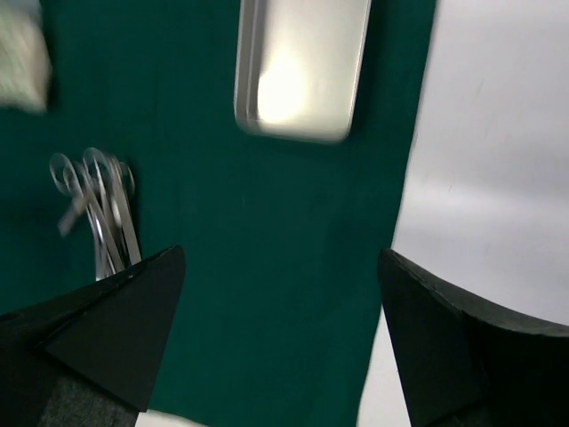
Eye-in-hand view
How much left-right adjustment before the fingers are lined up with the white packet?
With respect to the gripper tips, the lateral displacement of the white packet is 0.230 m to the left.
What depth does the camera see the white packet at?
The white packet has a depth from the camera of 0.303 m.
